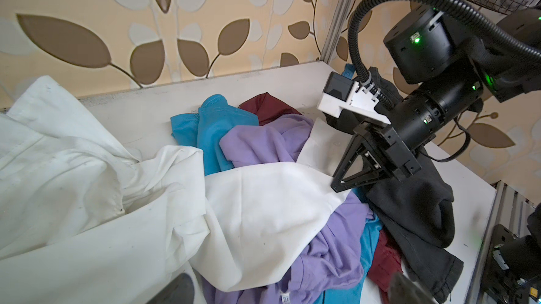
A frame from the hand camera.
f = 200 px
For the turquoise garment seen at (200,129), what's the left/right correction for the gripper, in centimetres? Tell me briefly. I'd say 15.8 centimeters to the left.
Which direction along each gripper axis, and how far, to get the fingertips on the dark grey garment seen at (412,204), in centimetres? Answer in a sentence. Shift 21.2 centimeters to the right, 12.5 centimeters down and 22.7 centimeters forward.
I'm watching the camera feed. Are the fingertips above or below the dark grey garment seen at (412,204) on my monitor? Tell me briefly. The fingertips appear below the dark grey garment seen at (412,204) in the image.
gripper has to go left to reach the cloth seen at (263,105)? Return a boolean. True
